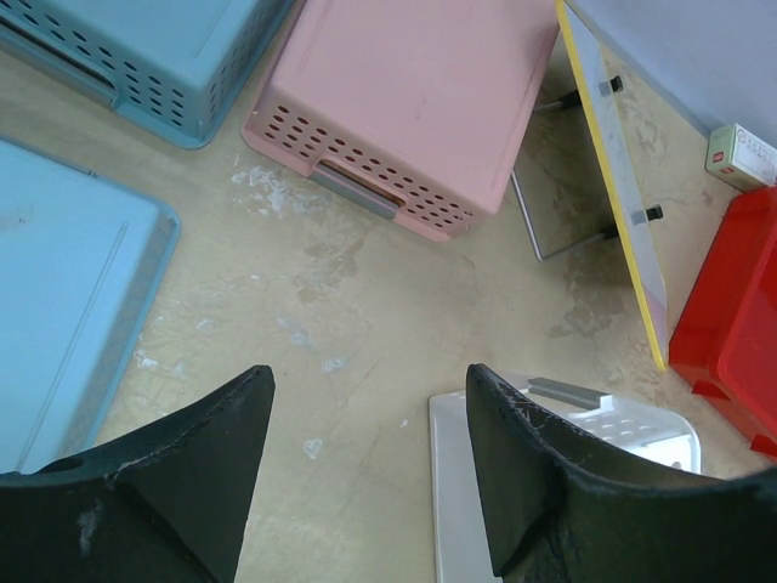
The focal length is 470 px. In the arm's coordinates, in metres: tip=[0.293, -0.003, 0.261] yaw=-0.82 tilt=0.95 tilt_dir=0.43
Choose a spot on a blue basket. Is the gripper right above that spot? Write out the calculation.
Blue basket: at (165, 63)
Spot straight below the gripper: (254, 343)
Error right in the picture ≈ -0.067 m
Error up in the picture ≈ 0.168 m
Picture right, in the arm's axes = (cos(yaw), sin(yaw)) = (cos(-0.82), sin(-0.82)) = (0.682, -0.731)
Picture up, in the arm's axes = (-sin(yaw), cos(yaw)) = (0.731, 0.682)
Move = error right × picture right + error up × picture up = -0.067 × (0.682, -0.731) + 0.168 × (0.731, 0.682) = (0.077, 0.164) m
New position = tip + move = (0.293, -0.003) + (0.077, 0.164) = (0.370, 0.161) m
Length of the move = √(0.077² + 0.164²) = 0.181 m
Lined up (within 0.02 m)? 0.181 ≥ 0.02, so no
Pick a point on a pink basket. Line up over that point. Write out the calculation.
Pink basket: at (397, 102)
Spot straight below the gripper: (254, 343)
Error right in the picture ≈ 0.082 m
Error up in the picture ≈ 0.172 m
Picture right, in the arm's axes = (cos(yaw), sin(yaw)) = (cos(-0.82), sin(-0.82)) = (0.682, -0.731)
Picture up, in the arm's axes = (-sin(yaw), cos(yaw)) = (0.731, 0.682)
Move = error right × picture right + error up × picture up = 0.082 × (0.682, -0.731) + 0.172 × (0.731, 0.682) = (0.182, 0.057) m
New position = tip + move = (0.293, -0.003) + (0.182, 0.057) = (0.475, 0.054) m
Length of the move = √(0.182² + 0.057²) = 0.191 m
Lined up before the move (within 0.02 m)? 0.191 ≥ 0.02, so no
